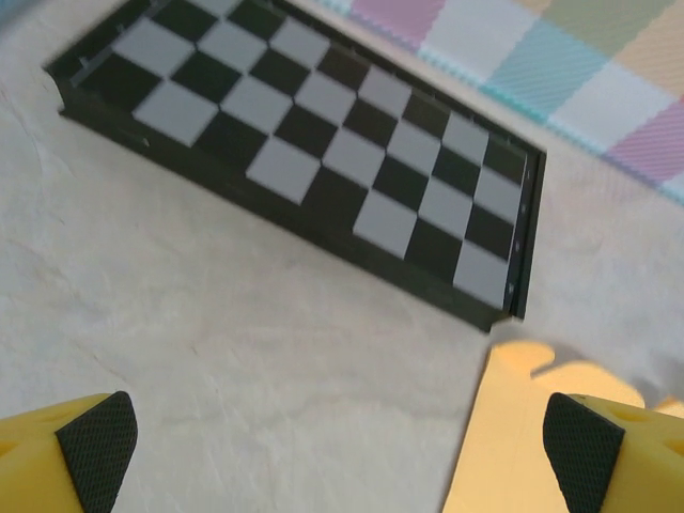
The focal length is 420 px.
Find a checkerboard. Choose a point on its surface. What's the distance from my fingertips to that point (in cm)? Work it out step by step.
Where the fingertips would meet: at (339, 416), depth ≈ 9.3 cm
Checkerboard: at (241, 80), depth ≈ 30.6 cm
Ahead = object depth − fingertip depth = 30.6 − 9.3 = 21.3 cm
Right of the fingertips ≈ -7.0 cm
Down from the fingertips ≈ -16.5 cm
Total distance = √(ahead² + right² + down²) = √(21.3² + (-7.0)² + (-16.5)²) = 27.8 cm
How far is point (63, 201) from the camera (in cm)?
27.1
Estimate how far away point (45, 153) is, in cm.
28.0
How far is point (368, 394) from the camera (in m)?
0.283
